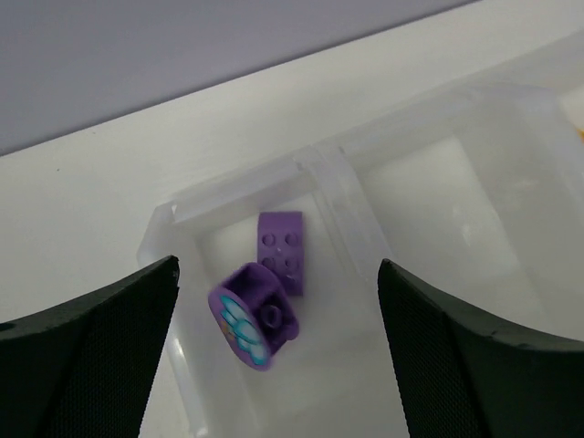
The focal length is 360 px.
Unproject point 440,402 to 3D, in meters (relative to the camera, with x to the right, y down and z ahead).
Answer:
(0.036, 0.044, 0.086)

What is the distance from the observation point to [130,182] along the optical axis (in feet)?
0.94

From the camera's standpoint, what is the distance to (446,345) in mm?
82

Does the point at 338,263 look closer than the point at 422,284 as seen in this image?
No

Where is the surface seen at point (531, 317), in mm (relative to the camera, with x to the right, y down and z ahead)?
(171, 68, 251)

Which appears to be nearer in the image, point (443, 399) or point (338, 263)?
point (443, 399)

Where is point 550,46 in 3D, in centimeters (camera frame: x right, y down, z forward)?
(20.3, -13.7, 27.6)

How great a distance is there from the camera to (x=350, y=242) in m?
0.19

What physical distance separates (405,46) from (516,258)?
0.606 ft

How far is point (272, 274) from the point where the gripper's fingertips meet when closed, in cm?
8.1

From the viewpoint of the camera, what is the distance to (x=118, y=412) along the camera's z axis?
0.10 meters

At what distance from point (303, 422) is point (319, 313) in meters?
0.08

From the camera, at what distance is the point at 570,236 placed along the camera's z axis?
200 millimetres

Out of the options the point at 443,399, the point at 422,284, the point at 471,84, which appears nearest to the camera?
the point at 443,399

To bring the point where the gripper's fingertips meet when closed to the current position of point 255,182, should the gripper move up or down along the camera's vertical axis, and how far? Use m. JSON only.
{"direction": "up", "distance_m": 0.044}

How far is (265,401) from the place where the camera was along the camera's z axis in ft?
0.84

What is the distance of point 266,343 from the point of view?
0.22m

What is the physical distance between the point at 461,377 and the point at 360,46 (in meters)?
0.28

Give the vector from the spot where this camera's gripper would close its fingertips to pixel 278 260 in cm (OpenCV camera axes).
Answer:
(-0.2, 0.9, 9.8)

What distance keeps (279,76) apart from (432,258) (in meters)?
0.19

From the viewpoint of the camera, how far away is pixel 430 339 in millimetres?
92

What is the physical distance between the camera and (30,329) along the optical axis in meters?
0.07

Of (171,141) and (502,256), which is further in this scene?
(171,141)

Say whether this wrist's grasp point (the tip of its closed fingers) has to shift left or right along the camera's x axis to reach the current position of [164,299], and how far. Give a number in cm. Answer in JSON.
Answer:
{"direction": "left", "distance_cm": 4.1}

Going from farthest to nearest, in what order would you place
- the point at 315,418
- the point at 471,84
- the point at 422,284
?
the point at 471,84 → the point at 315,418 → the point at 422,284

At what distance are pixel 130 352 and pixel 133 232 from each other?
0.20m

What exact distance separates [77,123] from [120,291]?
0.25m
